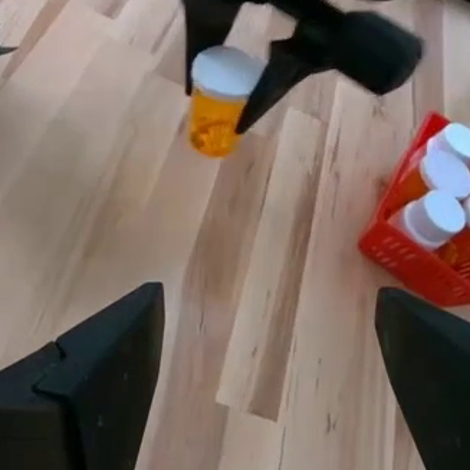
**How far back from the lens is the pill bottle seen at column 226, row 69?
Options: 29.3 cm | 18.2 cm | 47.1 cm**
29.3 cm

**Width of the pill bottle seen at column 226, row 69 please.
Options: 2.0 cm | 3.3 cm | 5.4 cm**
3.3 cm

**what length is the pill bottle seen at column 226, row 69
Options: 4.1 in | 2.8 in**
2.8 in

